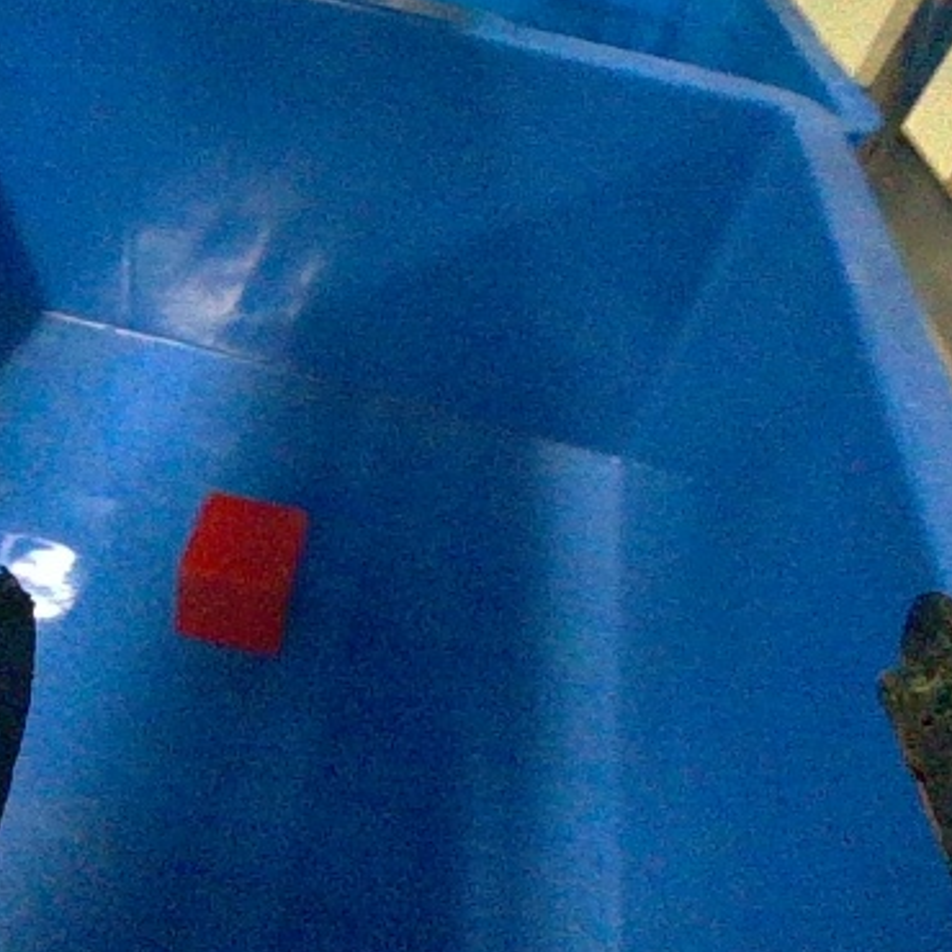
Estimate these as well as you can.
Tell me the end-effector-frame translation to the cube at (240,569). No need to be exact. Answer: The fingertips will meet the cube at (240,569) after a gripper-frame move of 5 centimetres to the left, 14 centimetres down and 18 centimetres forward.
